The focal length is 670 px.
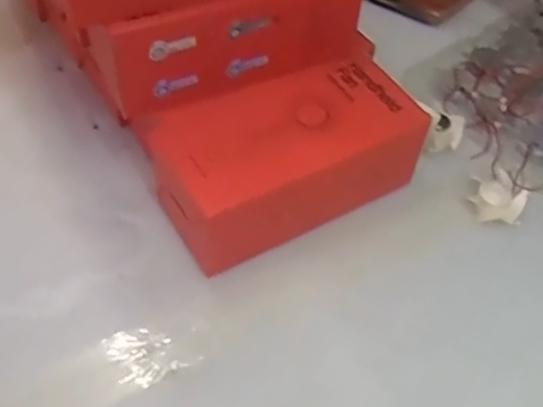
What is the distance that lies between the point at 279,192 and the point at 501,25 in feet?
1.109

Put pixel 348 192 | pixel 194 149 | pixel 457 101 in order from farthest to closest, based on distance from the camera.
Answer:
pixel 457 101
pixel 348 192
pixel 194 149

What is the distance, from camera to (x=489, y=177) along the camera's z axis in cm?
53.5

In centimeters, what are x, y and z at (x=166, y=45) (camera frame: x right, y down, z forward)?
(-6.8, -10.3, 43.4)

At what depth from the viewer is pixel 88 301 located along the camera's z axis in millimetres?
457

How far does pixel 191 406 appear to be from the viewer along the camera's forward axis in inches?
16.64

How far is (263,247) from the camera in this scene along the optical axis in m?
0.481

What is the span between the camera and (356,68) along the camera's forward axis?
51.4 cm

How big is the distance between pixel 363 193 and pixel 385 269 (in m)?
0.059

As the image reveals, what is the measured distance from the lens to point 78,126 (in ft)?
1.832

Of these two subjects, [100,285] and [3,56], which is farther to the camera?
[3,56]

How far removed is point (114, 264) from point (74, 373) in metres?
0.080

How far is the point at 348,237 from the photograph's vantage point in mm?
503

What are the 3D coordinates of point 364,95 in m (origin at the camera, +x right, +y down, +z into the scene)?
(0.068, -0.079, 0.493)

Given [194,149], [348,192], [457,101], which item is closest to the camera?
[194,149]

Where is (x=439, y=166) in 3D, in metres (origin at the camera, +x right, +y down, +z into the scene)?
(0.135, -0.030, 0.549)

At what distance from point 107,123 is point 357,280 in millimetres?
248

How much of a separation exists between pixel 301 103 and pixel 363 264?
0.125 metres

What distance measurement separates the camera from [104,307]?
0.456 meters

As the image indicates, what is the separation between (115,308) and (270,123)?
16.6 centimetres

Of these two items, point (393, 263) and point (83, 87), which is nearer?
point (393, 263)

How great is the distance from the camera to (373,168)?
0.487 m
